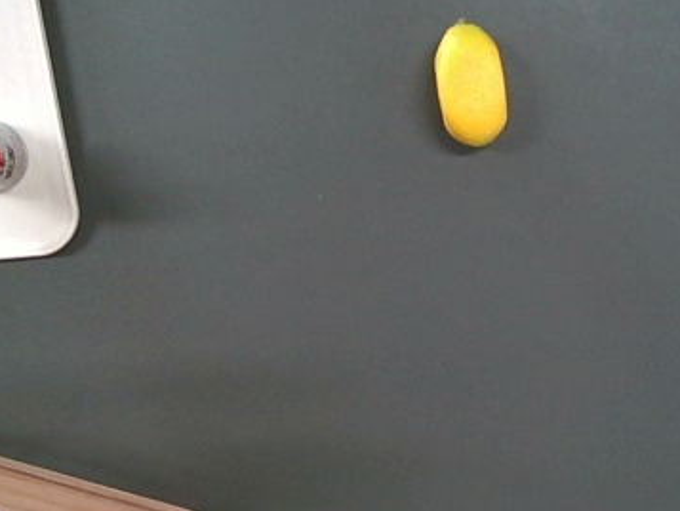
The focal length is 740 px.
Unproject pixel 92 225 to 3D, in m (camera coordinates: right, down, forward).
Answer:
(-0.183, -0.021, 0.583)

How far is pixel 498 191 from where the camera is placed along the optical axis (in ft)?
1.79

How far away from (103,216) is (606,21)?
398 millimetres

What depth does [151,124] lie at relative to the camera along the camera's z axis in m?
0.57

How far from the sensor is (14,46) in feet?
1.87

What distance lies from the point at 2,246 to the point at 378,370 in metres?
0.30

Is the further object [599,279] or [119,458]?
[119,458]

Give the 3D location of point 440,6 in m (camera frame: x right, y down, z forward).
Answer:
(0.073, -0.178, 0.533)

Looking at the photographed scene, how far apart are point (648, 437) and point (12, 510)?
481 millimetres

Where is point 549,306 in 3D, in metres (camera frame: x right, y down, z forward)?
(0.163, 0.039, 0.554)

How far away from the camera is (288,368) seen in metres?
0.58

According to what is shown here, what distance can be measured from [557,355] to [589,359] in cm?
2.6

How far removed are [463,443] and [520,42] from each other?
12.25 inches

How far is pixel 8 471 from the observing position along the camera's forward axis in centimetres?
59.6

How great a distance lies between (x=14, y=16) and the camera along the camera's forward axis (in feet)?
1.85

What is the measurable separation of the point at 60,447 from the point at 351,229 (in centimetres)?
29.2

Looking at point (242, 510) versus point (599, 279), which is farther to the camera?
point (242, 510)

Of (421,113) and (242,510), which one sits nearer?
(421,113)

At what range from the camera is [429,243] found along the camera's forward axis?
1.828ft

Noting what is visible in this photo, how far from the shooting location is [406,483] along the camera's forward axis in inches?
23.10

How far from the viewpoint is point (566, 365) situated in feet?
1.84
